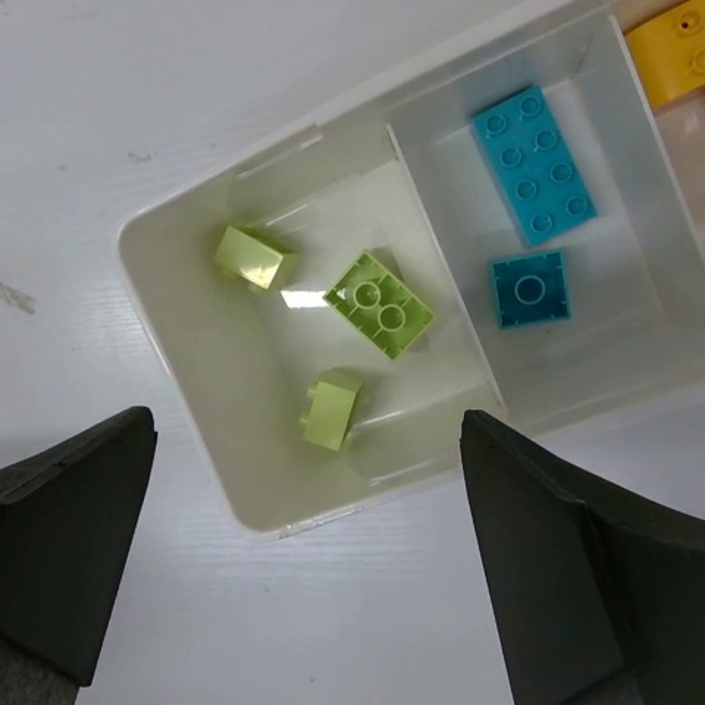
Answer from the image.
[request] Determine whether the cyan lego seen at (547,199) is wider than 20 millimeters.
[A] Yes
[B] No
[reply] A
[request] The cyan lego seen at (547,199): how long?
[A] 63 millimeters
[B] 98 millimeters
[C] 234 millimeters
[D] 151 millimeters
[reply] A
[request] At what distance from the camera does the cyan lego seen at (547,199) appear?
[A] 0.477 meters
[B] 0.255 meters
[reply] B
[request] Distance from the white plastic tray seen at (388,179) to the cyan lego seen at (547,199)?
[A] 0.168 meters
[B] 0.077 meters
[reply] B
